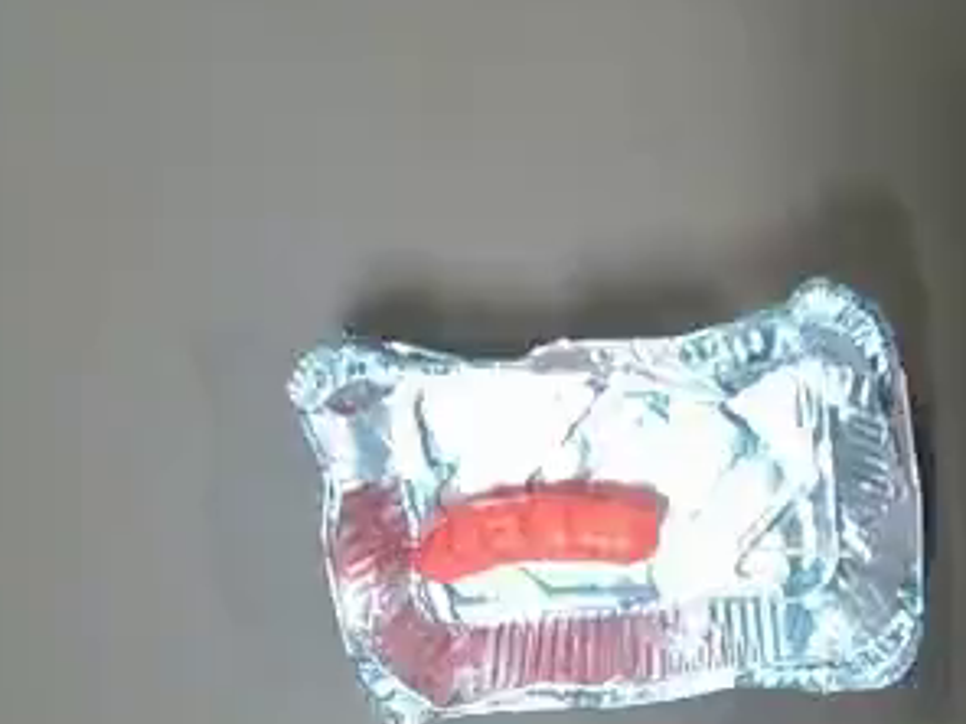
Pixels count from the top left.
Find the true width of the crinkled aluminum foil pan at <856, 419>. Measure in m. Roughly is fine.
0.14
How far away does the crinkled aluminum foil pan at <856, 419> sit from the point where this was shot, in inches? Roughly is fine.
19
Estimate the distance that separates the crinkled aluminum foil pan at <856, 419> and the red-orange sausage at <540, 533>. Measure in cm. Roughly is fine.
13
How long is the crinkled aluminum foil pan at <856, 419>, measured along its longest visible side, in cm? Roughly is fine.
22
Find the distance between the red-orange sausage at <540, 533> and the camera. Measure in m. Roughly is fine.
0.51
